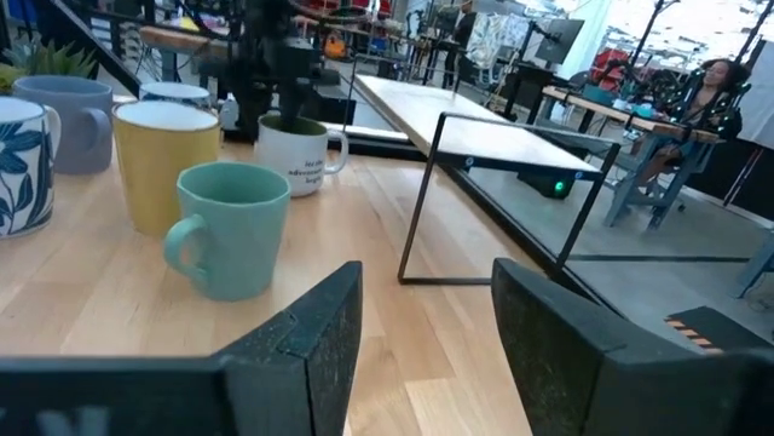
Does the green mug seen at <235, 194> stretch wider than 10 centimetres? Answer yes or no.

No.

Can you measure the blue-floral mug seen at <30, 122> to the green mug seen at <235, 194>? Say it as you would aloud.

Sixteen centimetres.

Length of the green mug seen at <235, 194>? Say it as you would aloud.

Twelve centimetres.

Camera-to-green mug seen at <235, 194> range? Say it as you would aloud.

Thirty-four centimetres.

